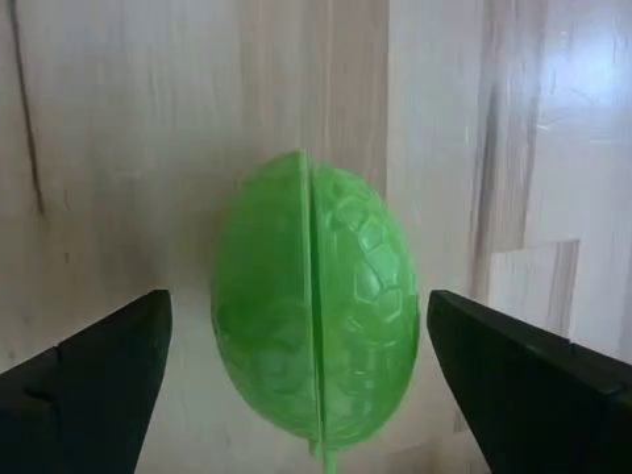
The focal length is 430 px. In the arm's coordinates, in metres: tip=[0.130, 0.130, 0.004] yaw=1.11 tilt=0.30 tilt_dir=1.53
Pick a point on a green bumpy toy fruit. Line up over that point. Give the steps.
Green bumpy toy fruit: pixel (316, 314)
Where the gripper would land: (312, 309)
Gap right in the image: about -0.008 m
Gap up in the image: about 0.009 m
Image right, in the arm's axes = (cos(yaw), sin(yaw)) = (cos(1.11), sin(1.11)) = (0.445, 0.896)
Image up, in the arm's axes = (-sin(yaw), cos(yaw)) = (-0.896, 0.445)
Move = gap right * image right + gap up * image up = -0.008 * (0.445, 0.896) + 0.009 * (-0.896, 0.445) = (-0.012, -0.003) m
Goal = tip + move = (0.130, 0.130) + (-0.012, -0.003) = (0.118, 0.127) m
Distance to move = sqrt((-0.012)^2 + (-0.003)^2) = 0.012 m
Lined up already (within 0.02 m)? 0.012 < 0.02, so yes
